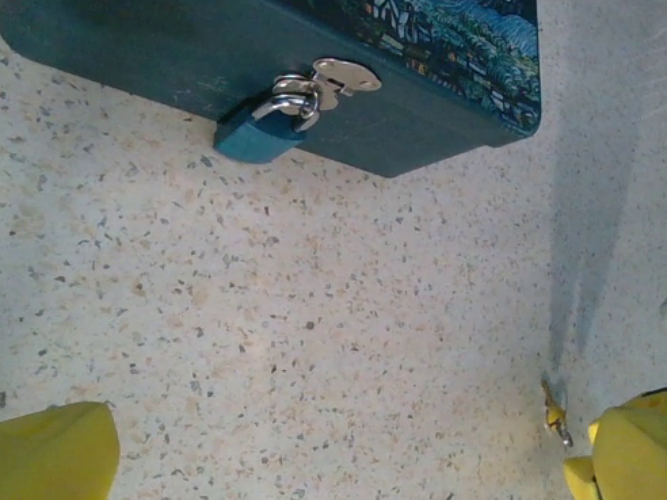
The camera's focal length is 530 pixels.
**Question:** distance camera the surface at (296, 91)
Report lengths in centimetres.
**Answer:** around 16.6 cm

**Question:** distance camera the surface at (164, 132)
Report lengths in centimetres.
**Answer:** around 18.4 cm

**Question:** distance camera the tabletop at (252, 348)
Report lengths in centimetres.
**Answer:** around 19.4 cm

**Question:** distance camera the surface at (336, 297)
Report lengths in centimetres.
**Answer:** around 22.0 cm

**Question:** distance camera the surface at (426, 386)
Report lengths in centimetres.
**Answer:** around 24.5 cm

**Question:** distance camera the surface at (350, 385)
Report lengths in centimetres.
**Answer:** around 21.9 cm

